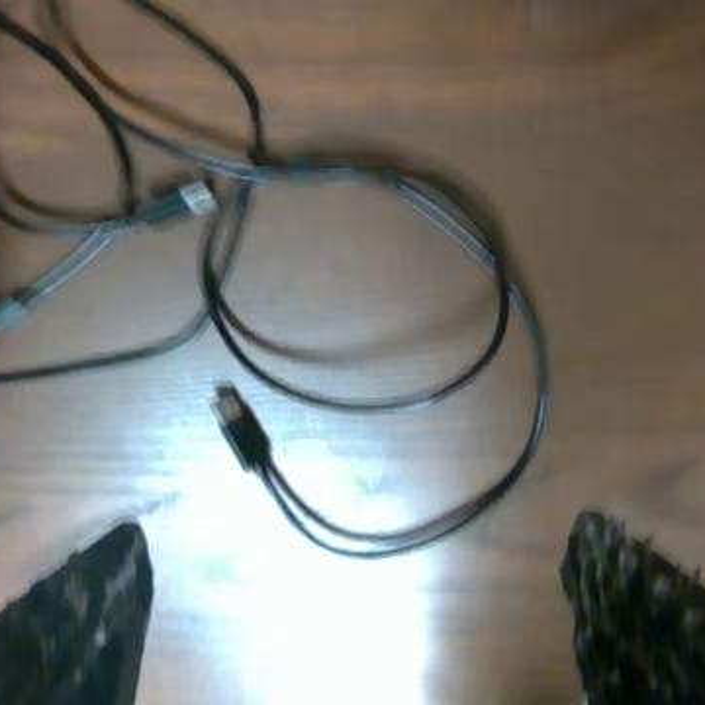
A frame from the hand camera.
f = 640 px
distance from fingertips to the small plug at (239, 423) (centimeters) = 23.5
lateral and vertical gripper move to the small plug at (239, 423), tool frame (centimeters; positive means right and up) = -5.5, -9.8
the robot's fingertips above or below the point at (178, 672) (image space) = above
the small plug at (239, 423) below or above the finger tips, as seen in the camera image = above
